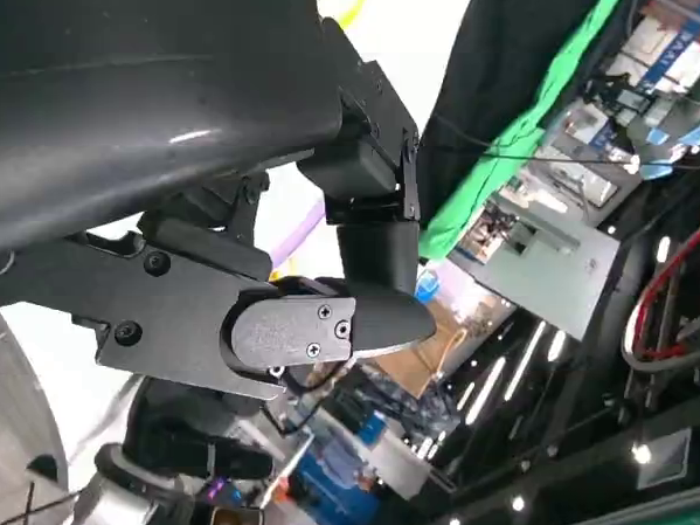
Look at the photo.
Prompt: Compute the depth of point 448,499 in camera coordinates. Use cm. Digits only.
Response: 471

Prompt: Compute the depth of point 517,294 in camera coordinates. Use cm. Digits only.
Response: 140

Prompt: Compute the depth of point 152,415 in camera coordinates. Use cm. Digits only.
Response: 34

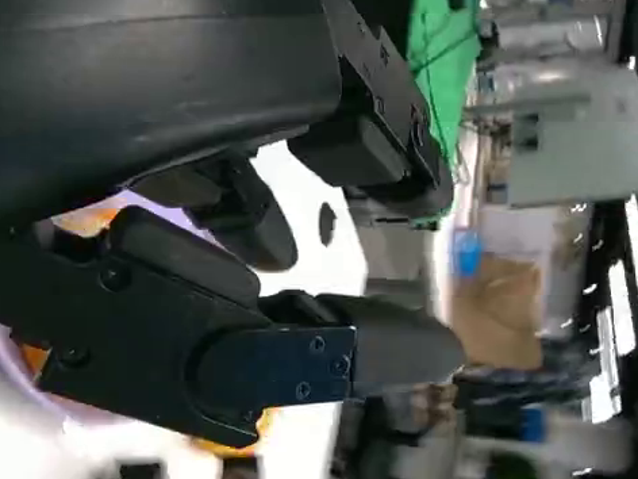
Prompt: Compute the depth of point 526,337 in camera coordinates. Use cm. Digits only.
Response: 140

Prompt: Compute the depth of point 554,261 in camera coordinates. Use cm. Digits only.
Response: 564

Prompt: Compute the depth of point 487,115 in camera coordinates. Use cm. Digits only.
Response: 149

